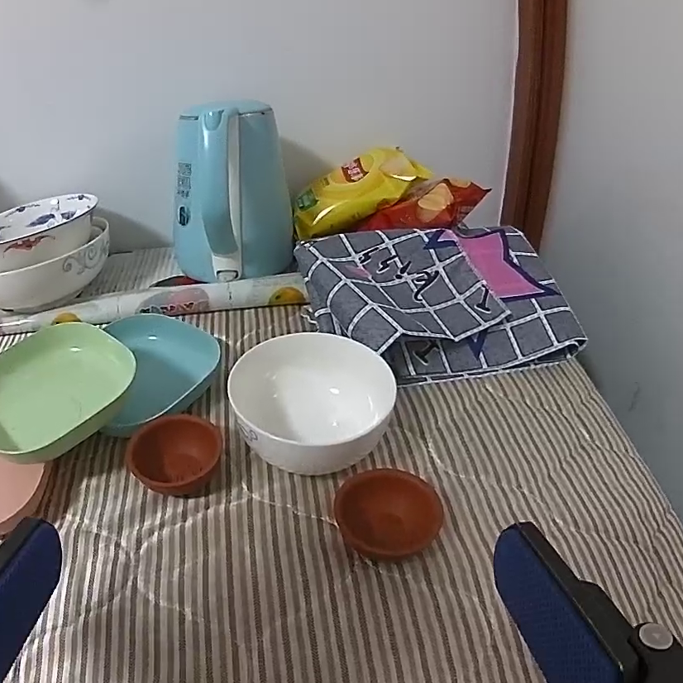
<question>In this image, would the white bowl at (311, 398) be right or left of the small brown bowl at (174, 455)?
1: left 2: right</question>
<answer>2</answer>
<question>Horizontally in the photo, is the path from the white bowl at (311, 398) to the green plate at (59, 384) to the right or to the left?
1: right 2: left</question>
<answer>2</answer>
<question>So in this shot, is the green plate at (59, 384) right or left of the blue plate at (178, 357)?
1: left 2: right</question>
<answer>1</answer>
